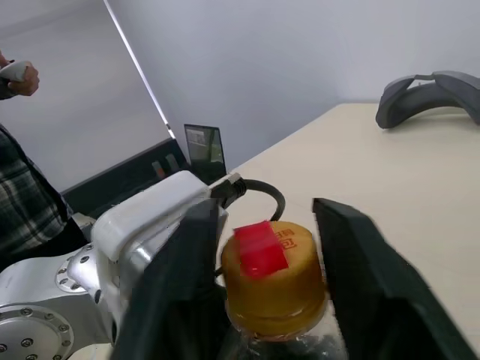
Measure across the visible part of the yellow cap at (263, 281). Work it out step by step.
True size ≈ 2.7 cm
Opposite edges: (227, 291), (320, 268)
Apparent size = √((320 - 227)² + (291 - 268)²) = 96 px
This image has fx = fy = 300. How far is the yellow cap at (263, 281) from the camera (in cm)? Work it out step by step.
Distance from the camera = focal length · true size / apparent size = 300 · 2.7 / 96 = 8.4 cm
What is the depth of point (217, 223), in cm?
7.8
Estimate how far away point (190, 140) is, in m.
1.026
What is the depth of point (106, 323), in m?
0.183
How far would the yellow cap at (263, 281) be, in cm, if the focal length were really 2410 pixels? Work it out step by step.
Distance from the camera = focal length · true size / apparent size = 2410 · 2.7 / 96 = 67.8 cm
